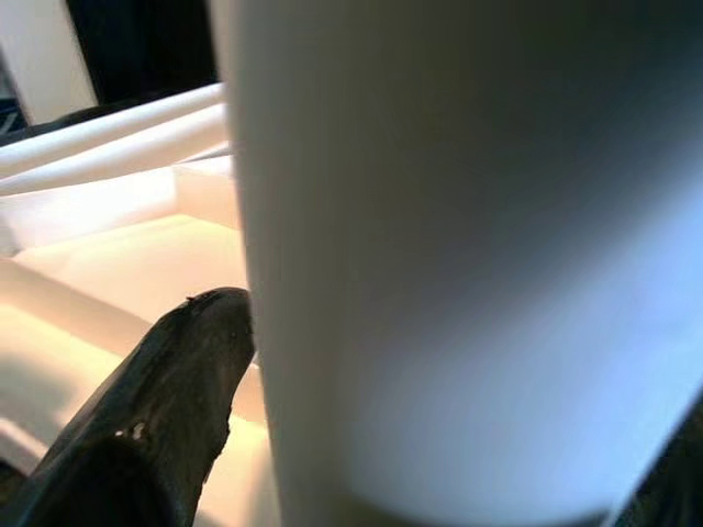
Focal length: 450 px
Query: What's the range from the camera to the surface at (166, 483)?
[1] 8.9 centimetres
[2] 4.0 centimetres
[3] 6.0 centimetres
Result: 3
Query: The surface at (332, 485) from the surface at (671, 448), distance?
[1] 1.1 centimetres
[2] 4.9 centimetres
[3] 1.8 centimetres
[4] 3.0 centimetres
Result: 2
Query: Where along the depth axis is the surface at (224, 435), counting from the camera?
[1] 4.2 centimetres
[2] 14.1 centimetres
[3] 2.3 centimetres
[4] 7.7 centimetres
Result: 4
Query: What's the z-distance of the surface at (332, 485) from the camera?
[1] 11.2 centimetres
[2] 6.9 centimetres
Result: 2
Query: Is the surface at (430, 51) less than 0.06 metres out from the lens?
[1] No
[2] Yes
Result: 2
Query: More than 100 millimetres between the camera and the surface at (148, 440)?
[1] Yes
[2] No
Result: 2
